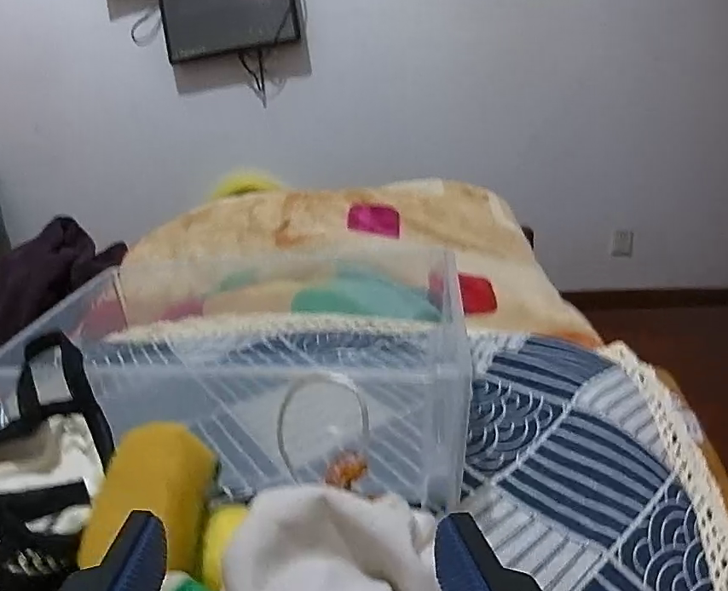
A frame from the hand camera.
[request] Distance of the spot at pixel 127,225 from the lens?
[reply] About 164.4 centimetres.
[request] Tell me how far into the scene the spot at pixel 126,374 sits, measured from the camera.
[reply] About 21.3 centimetres.
[request] Distance to the spot at pixel 96,400 exceeds distance to the spot at pixel 59,530 by how much?
[reply] About 7.1 centimetres.
[request] closer one? the spot at pixel 423,148 / the spot at pixel 68,243
[reply] The spot at pixel 68,243.
